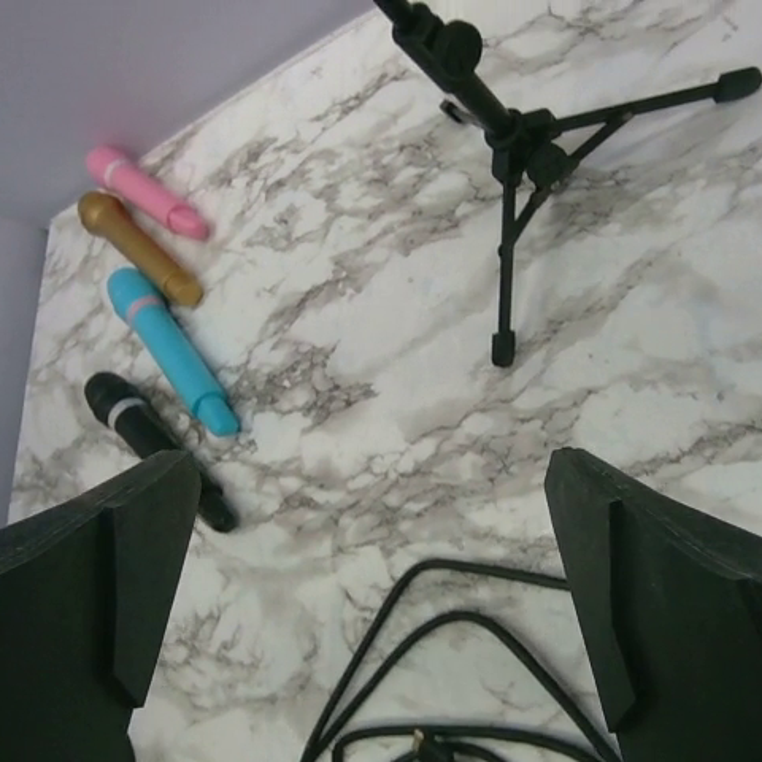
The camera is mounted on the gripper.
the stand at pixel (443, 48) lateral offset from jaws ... Right by 2.6 cm
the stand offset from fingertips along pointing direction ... 18.1 cm
